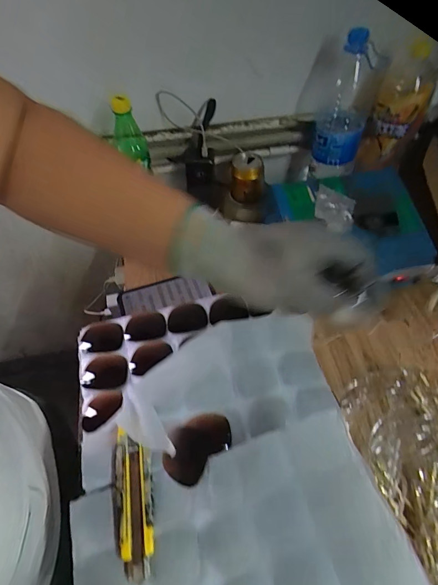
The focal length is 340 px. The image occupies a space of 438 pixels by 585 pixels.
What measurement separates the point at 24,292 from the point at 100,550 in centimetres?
78.8

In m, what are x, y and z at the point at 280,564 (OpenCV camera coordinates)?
(0.055, 0.242, 0.306)

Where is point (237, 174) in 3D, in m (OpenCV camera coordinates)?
(0.034, -0.224, 0.648)

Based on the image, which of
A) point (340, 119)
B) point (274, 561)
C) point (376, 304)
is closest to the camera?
point (376, 304)

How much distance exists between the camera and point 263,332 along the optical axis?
44.5 cm

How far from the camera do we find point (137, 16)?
53.6 cm

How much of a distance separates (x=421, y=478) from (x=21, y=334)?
1.101m

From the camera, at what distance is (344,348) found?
0.538 m

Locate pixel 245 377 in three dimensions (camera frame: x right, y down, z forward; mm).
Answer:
(32, 104, 422)

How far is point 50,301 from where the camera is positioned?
98.8 cm

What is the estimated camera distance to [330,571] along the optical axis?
11.52 inches

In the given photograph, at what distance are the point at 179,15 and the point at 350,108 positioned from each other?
1.239ft

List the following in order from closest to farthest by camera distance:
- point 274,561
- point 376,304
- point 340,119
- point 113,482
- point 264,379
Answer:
point 376,304
point 274,561
point 113,482
point 264,379
point 340,119

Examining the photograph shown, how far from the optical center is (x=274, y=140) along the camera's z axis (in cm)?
71.2

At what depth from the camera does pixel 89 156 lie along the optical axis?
0.275 m

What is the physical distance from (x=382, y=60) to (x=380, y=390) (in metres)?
0.547

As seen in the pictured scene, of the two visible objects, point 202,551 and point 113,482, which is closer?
point 202,551

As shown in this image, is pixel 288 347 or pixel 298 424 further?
pixel 288 347

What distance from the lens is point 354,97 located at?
65.5 cm

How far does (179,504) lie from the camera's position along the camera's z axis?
34.7cm

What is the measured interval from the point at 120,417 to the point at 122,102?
0.459 m

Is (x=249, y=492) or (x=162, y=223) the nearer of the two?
(x=162, y=223)

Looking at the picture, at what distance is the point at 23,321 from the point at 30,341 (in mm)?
107
